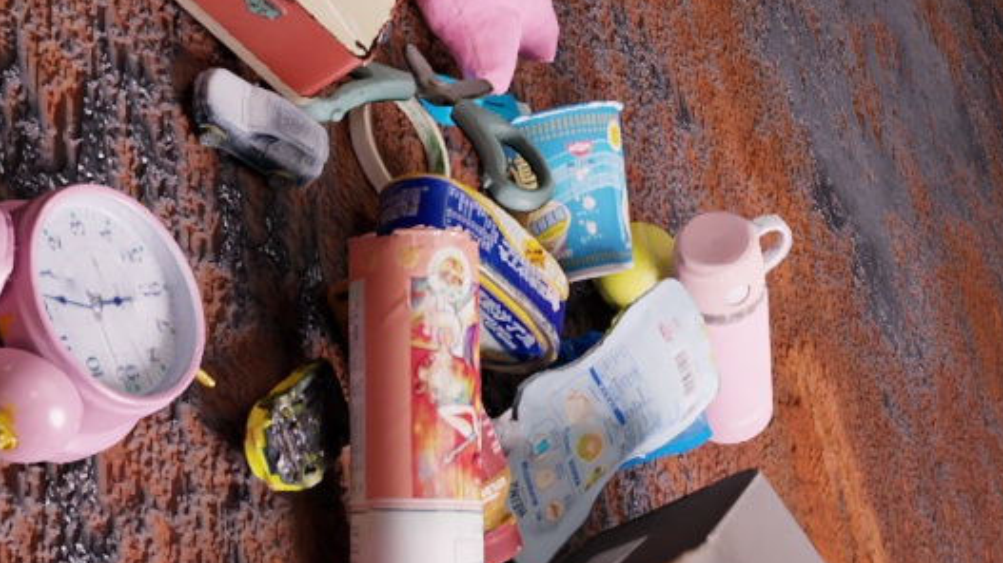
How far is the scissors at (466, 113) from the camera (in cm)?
101.4
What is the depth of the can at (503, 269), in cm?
102.8
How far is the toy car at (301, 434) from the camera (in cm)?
87.7
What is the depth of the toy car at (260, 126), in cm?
93.6
